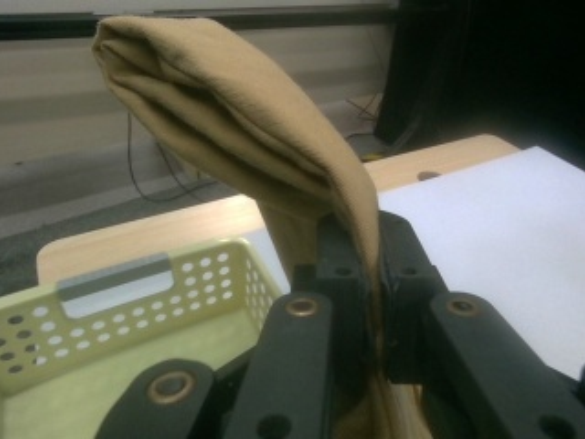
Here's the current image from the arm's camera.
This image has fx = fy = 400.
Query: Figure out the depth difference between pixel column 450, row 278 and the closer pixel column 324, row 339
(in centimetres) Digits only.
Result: 37.0
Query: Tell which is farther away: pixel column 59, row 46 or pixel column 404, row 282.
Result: pixel column 59, row 46
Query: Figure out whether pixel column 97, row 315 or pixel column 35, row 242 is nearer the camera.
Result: pixel column 97, row 315
